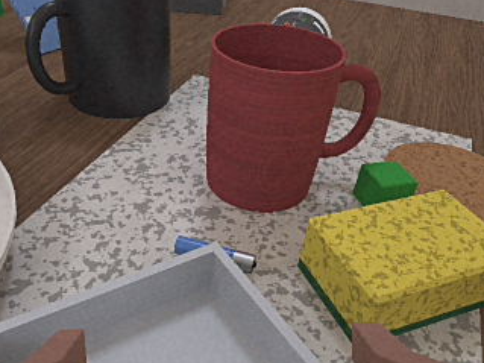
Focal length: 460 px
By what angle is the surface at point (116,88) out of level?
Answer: 90 degrees
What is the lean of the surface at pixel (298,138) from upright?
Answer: 1 degree
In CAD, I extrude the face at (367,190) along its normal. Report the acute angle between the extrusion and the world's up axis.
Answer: 90 degrees
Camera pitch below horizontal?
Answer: 35 degrees
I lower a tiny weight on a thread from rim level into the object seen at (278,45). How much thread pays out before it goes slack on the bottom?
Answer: 3.4 inches
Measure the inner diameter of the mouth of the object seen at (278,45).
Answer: 2.8 inches
